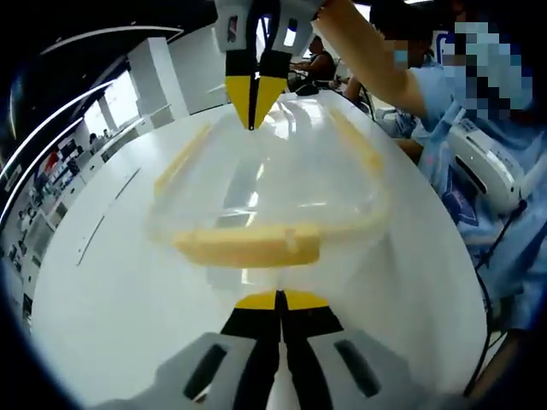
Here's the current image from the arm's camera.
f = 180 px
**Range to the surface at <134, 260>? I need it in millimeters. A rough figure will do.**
The depth of the surface at <134, 260> is 159 millimeters.

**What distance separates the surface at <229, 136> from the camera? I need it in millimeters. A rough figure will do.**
The surface at <229, 136> lies at roughly 357 millimeters from the camera.

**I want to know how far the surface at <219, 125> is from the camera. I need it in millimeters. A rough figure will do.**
The distance between the lens and the surface at <219, 125> is 431 millimeters.

